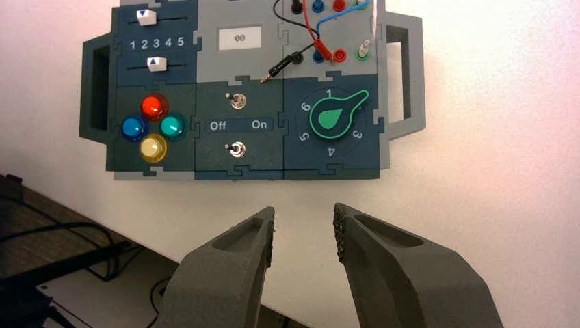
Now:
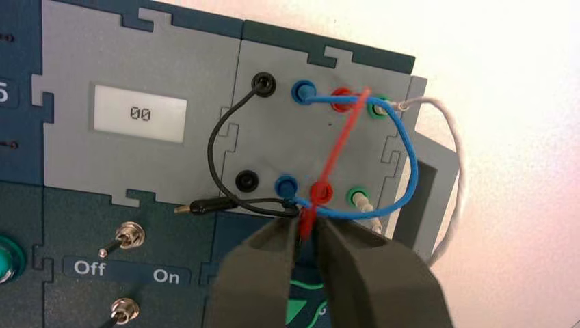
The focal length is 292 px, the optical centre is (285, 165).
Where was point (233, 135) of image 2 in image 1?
[286, 36]
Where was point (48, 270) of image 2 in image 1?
[197, 130]
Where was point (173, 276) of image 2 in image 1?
[263, 123]
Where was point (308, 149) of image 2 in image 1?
[327, 34]
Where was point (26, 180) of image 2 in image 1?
[188, 81]
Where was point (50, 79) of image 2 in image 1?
[200, 31]
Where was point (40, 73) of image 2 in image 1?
[196, 29]
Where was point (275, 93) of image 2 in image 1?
[303, 9]
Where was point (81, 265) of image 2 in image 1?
[213, 124]
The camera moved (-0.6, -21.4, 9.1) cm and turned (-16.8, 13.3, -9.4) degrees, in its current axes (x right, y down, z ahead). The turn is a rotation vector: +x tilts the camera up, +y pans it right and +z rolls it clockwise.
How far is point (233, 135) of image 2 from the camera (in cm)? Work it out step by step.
Match in image 1: (286, 36)
Lens distortion: small
With the camera's turn undone = (286, 36) rotated by (16.8, -13.3, 9.4) degrees = (244, -93)
Parallax in y = -93 - 135 = -228 px
Pixels from centre = -93 - 165 = -258 px
Depth = (focal length * move down - pixels from centre * move ahead) / parallax = (292 * (-21.4) - (-258) * 9.1) / (-228) = (-6248.8 - (-2347.8)) / (-228) = -3901 / (-228) = 17.1 cm
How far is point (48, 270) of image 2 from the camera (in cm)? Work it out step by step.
Match in image 1: (197, 130)
Lens distortion: small
With the camera's turn undone = (197, 130) rotated by (16.8, -13.3, 9.4) degrees = (119, 4)
Parallax in y = 4 - 270 = -266 px
Pixels from centre = 4 - 165 = -161 px
Depth = (focal length * move down - pixels from centre * move ahead) / parallax = (292 * (-21.4) - (-161) * 9.1) / (-266) = (-6248.8 - (-1465.1)) / (-266) = -4783.7 / (-266) = 18.0 cm
